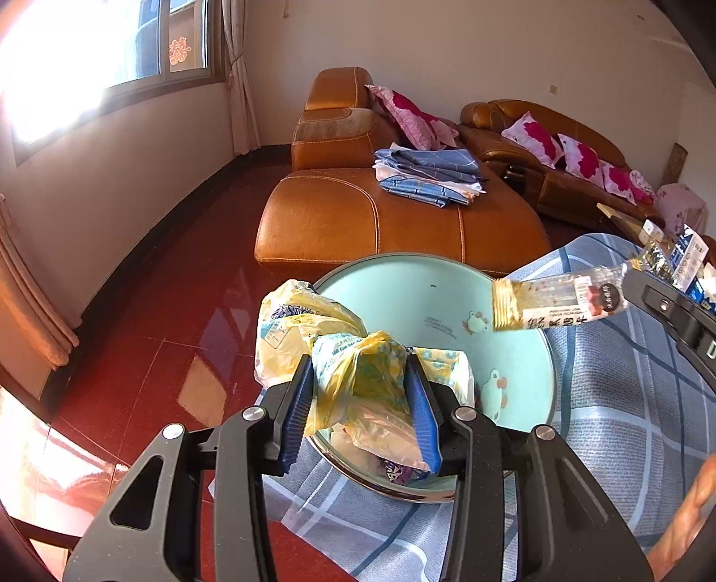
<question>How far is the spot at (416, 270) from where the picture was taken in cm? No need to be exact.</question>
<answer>Roughly 28 cm from the viewpoint.</answer>
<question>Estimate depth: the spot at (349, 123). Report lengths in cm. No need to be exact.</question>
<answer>I'd say 97 cm.</answer>
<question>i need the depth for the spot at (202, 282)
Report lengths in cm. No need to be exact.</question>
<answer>110 cm, roughly.</answer>
